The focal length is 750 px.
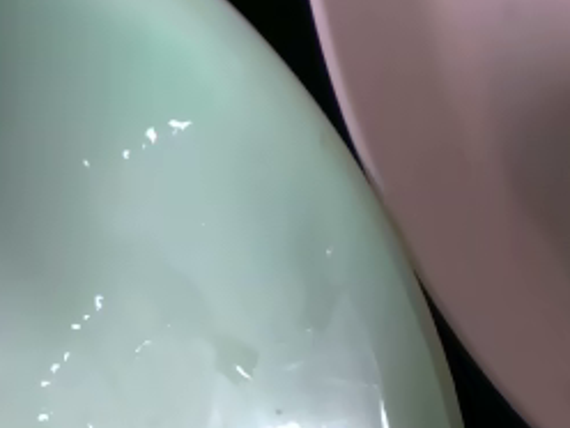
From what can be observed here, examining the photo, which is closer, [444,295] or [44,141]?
[444,295]

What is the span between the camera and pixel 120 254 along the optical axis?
0.111 m

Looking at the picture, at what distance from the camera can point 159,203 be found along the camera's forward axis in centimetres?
10.7

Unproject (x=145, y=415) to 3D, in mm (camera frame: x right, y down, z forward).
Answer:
(-19, 29, 113)

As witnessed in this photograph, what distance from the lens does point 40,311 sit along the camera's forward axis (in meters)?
0.118

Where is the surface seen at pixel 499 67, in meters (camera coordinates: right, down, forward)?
(0.025, -0.017, 0.086)

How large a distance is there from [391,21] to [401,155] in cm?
1.5

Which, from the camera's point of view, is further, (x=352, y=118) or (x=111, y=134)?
(x=111, y=134)

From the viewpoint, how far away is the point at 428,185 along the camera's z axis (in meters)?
0.084

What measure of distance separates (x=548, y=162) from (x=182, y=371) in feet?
0.192

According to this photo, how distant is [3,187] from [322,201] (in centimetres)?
4.9

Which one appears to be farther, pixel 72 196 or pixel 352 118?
pixel 72 196

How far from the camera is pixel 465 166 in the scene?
86mm

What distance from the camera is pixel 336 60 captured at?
3.28 inches

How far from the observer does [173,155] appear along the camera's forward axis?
4.09 inches

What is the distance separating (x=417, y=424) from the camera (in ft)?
0.308

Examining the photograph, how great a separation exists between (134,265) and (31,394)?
28 millimetres

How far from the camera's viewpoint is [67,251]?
4.51 inches

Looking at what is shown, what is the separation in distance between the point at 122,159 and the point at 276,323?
3.0cm

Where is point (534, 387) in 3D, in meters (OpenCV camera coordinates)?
(0.028, 0.020, 0.080)

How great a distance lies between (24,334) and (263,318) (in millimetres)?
39
